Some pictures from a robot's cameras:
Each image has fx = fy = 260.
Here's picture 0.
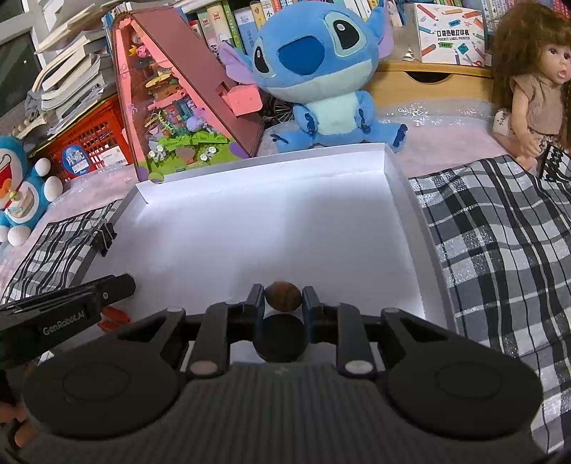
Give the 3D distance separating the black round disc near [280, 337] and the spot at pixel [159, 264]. Around 14.2cm.
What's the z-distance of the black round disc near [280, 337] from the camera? 15.1cm.
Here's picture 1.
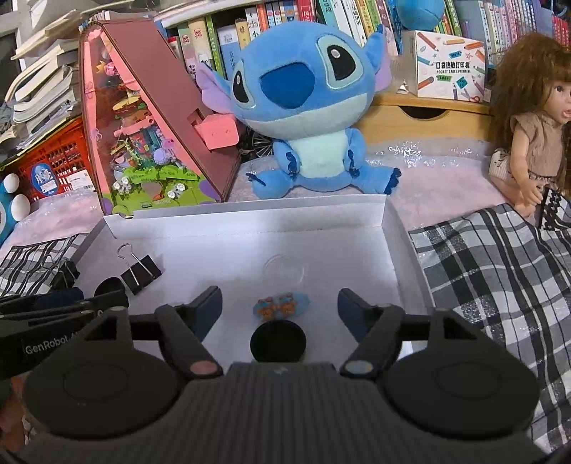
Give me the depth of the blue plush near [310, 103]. It's 20.8cm away.
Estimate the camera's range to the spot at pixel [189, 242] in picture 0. Its depth is about 24.1cm.
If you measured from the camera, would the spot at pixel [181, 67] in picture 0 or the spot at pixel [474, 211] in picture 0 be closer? The spot at pixel [474, 211] in picture 0 is closer.
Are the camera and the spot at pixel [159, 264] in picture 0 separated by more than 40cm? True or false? false
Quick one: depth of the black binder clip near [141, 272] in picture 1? The camera is 20.5cm from the black binder clip near [141, 272] in picture 1.
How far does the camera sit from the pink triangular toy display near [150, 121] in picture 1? Maybe 24.8cm.
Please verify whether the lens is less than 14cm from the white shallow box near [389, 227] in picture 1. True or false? false
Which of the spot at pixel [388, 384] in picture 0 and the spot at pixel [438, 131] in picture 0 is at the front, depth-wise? The spot at pixel [388, 384] in picture 0 is the nearer one.
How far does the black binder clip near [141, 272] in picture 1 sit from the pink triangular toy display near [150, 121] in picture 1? Close to 16.1cm.
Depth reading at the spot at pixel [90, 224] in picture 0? 32.0cm, roughly.
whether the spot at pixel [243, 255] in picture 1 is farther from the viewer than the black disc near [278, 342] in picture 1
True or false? true
